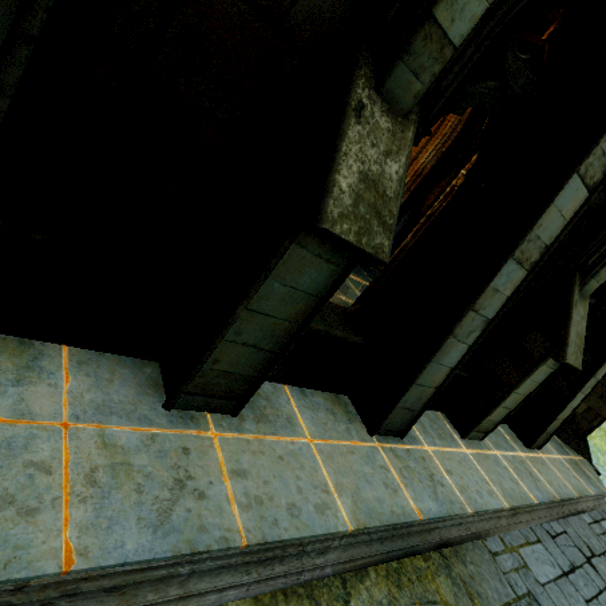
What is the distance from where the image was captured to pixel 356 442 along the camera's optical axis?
16.0 feet

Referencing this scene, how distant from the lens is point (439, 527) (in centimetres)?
476

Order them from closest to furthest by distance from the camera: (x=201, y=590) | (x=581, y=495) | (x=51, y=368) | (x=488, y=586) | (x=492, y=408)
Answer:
1. (x=201, y=590)
2. (x=51, y=368)
3. (x=488, y=586)
4. (x=492, y=408)
5. (x=581, y=495)

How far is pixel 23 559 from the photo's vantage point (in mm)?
2289

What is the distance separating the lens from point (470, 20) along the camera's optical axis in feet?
9.50

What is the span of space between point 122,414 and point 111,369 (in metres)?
0.44

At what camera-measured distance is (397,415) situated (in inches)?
206

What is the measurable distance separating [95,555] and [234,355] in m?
1.53

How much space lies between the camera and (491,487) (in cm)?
602

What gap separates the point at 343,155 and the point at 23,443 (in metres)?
2.65

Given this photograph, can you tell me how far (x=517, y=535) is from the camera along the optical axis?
5.99 meters

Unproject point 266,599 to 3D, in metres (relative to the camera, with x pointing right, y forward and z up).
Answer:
(-0.24, 3.16, -2.12)

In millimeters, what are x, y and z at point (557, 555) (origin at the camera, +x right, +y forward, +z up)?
(3862, 6244, -3810)

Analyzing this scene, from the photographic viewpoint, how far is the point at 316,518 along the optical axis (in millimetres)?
3619

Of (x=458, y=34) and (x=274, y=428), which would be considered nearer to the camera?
(x=458, y=34)

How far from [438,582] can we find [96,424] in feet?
11.9

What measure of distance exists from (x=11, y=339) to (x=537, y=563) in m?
6.75

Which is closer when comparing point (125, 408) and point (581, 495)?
point (125, 408)

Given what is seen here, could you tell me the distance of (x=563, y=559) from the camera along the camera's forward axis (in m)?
6.28

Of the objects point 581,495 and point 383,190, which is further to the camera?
point 581,495

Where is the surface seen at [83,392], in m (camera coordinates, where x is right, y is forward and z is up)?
(-1.57, 3.28, -0.64)

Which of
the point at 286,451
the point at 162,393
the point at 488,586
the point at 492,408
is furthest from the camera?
the point at 492,408

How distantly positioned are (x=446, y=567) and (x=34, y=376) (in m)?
4.35
